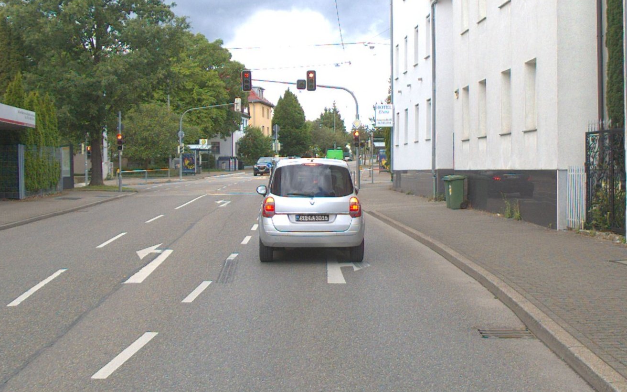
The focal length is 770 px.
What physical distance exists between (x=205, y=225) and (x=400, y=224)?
4795 millimetres

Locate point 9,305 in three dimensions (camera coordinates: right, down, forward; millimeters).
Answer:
(-3406, 1161, 8803)

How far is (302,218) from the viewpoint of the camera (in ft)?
37.6

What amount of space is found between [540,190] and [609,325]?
1008cm

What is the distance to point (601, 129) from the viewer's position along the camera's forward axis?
15313 millimetres

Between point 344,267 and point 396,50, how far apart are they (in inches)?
997

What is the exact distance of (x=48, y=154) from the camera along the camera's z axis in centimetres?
3523

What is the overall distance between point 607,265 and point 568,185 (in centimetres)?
504

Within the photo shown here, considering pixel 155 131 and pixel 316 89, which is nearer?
pixel 316 89

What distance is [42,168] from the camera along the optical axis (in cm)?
3372

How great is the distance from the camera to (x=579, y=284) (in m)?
9.06

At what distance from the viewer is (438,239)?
14.4m

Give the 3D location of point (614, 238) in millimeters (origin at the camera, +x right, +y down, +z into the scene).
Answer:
(5219, 700, 13239)

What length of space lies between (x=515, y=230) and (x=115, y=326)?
10249 millimetres

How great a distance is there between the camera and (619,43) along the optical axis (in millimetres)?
13546

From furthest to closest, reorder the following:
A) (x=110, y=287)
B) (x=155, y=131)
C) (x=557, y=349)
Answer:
1. (x=155, y=131)
2. (x=110, y=287)
3. (x=557, y=349)

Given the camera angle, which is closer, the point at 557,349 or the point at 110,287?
the point at 557,349

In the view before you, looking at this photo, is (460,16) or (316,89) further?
(316,89)

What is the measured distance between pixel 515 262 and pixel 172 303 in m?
5.15

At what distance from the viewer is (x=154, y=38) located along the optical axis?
43138 millimetres

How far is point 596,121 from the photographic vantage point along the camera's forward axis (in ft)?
50.3

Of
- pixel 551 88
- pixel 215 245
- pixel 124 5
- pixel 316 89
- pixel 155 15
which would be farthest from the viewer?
pixel 155 15

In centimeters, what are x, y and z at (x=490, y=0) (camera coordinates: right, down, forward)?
(467, -492, 2009)
